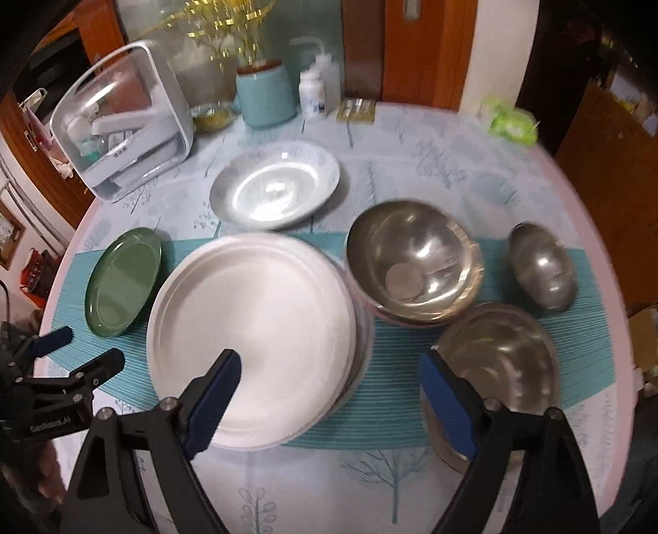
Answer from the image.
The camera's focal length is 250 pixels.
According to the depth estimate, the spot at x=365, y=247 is 8.5 in from the camera.
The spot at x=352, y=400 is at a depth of 8.2 in.
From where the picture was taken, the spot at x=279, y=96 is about 14.6 in away.
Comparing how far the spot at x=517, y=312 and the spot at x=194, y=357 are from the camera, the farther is the spot at x=194, y=357.
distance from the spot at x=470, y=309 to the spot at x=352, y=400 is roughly 5.1 in
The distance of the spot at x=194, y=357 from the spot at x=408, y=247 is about 9.6 in.
